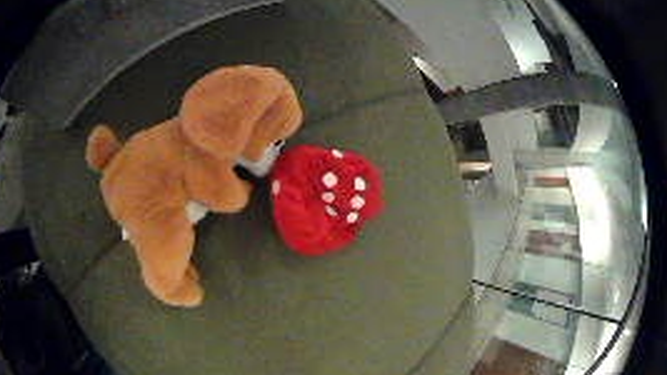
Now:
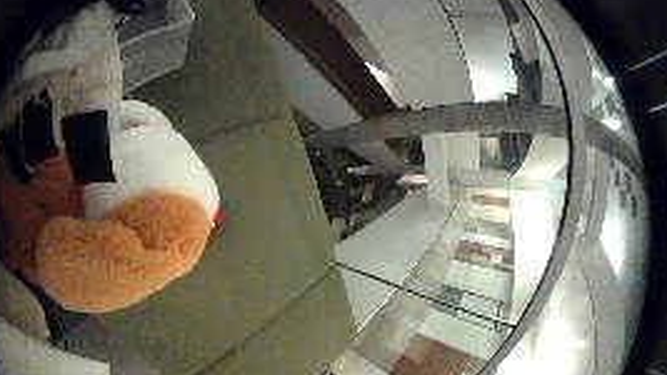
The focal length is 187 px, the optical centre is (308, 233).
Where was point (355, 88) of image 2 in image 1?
hidden
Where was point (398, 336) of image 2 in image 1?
[476, 341]
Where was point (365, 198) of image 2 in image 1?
hidden
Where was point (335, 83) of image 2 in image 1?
hidden
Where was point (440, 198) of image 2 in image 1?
[509, 185]
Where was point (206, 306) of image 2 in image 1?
[345, 372]
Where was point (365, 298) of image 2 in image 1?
hidden
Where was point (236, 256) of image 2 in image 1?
[392, 297]
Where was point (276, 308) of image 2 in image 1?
[416, 350]
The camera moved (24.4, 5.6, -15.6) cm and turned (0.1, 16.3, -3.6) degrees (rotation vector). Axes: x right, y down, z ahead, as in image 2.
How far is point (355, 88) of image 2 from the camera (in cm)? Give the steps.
Same point in image 1: hidden, so can't triangulate
Estimated depth ~ 435.0 cm
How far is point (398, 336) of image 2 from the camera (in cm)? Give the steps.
Same point in image 1: (476, 341)
Lens distortion: too large to triangulate
Estimated depth ~ 197.2 cm
